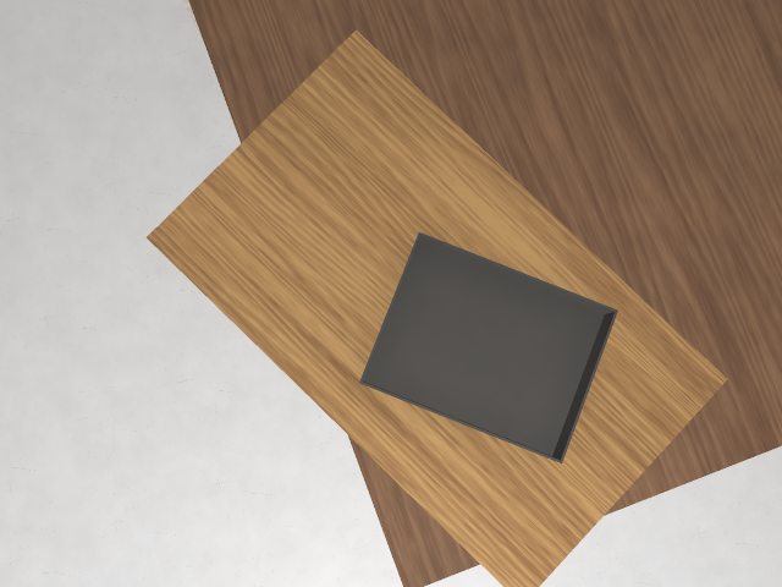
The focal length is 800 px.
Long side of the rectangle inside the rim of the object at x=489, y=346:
0.22 m
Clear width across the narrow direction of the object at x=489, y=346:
0.17 m
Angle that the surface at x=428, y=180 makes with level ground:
0 degrees
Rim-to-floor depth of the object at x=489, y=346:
0.04 m
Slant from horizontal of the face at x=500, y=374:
0 degrees
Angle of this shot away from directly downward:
6 degrees
